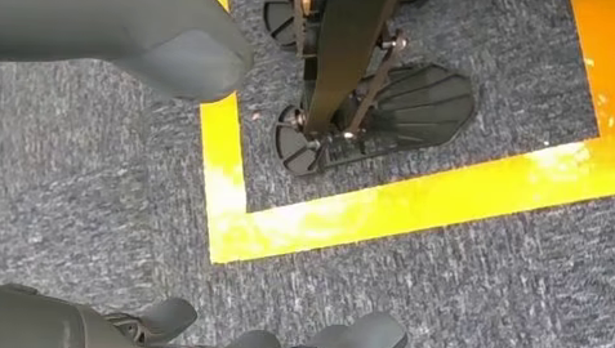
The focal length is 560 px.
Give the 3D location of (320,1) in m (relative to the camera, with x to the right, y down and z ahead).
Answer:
(0.009, -0.137, 0.452)

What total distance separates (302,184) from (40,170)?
0.570 m

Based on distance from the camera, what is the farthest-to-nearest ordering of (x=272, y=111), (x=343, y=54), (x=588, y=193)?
(x=272, y=111) → (x=588, y=193) → (x=343, y=54)

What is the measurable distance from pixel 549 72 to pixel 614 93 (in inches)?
2.90

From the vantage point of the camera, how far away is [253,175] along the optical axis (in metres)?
0.851

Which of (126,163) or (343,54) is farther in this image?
(126,163)

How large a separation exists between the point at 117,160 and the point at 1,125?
349 mm

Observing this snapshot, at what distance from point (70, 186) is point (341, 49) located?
2.298 ft

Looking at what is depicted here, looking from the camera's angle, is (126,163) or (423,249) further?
(126,163)

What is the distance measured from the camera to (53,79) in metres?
1.092

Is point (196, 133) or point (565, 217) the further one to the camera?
point (196, 133)

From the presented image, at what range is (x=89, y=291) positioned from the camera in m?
0.935

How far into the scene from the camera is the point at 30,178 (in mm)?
1057

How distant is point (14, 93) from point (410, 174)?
0.860 metres

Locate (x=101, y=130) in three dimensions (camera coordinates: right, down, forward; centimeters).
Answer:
(-38.5, -8.1, 100.8)

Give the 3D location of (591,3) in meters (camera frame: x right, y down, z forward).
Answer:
(0.339, -0.205, 0.714)

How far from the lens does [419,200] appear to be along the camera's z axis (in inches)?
29.11

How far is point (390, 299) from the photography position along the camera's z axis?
0.724m

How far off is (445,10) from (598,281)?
39.3cm

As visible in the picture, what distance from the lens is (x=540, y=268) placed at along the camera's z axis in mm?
666

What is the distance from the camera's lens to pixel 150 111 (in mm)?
968

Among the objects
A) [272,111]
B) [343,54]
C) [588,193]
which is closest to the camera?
[343,54]

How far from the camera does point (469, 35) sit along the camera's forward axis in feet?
2.501
